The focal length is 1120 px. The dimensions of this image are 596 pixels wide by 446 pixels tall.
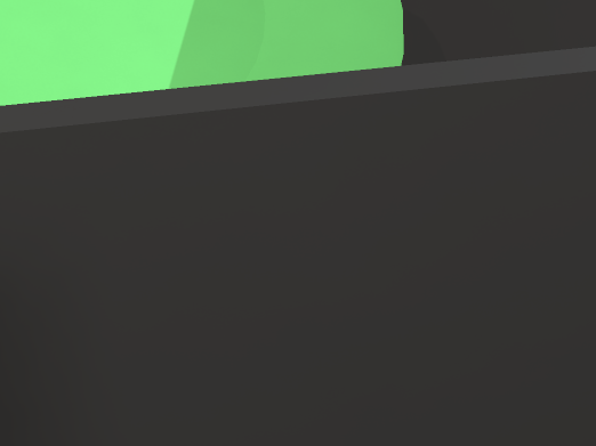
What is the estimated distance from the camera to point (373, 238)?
0.32m

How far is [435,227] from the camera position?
12.59 inches

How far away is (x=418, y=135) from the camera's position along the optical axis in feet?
0.96

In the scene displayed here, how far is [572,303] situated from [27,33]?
219 mm

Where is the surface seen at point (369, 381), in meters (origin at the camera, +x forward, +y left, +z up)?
(0.364, -0.023, -0.052)

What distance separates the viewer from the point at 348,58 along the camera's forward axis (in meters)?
0.44

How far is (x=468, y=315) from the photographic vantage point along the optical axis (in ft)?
1.15

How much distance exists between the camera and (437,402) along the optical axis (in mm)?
381

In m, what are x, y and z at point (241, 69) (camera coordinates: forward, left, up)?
(0.435, 0.022, 0.060)

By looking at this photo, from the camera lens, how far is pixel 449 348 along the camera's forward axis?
36.2cm

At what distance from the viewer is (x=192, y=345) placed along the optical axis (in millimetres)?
331

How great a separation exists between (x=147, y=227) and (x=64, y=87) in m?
0.13

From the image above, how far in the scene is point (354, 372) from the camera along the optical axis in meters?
0.36

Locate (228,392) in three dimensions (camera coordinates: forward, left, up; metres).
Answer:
(0.351, 0.022, -0.053)
